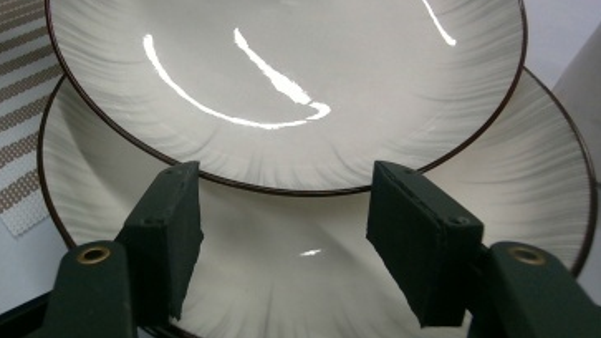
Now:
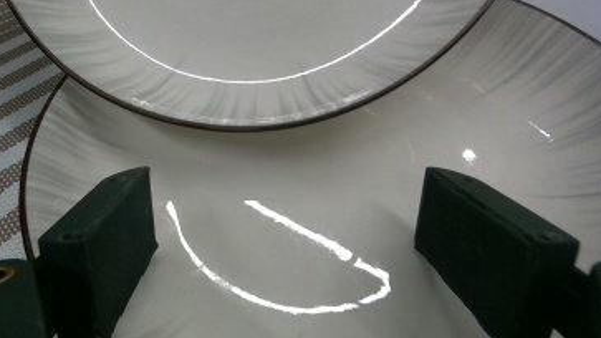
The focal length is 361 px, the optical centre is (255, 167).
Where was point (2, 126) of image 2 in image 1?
[2, 108]
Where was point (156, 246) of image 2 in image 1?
on the gripper
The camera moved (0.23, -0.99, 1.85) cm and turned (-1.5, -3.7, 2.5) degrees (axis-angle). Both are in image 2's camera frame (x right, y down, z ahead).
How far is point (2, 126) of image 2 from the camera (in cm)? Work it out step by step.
Match in image 1: (2, 108)
Lens distortion: small
With the camera's turn undone = (2, 108) rotated by (1.5, 3.7, -2.5) degrees = (32, 111)
Parallax in x = 32 − 2 = 30 px
Pixels from centre = 32 − 255 = -223 px
Depth = (focal length × move right − pixels from centre × move ahead) / parallax = (361 × 0.23 − (-223) × 1.85) / 30 = (83.03 − (-412.55)) / 30 = 495.58 / 30 = 16.5 cm
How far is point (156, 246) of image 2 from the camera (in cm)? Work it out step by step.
Match in image 1: it moves with the camera, so can't triangulate
Depth by eye ≈ 10.0 cm
